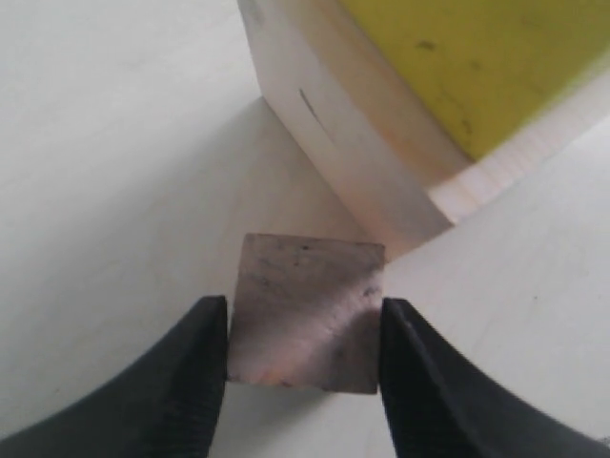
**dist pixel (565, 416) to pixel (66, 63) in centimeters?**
Roughly 22 cm.

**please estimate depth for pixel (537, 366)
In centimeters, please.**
Maybe 16 cm.

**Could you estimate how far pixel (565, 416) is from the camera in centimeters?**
I'd estimate 15 cm.

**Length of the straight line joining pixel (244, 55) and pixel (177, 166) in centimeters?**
Somewhere around 5 cm.

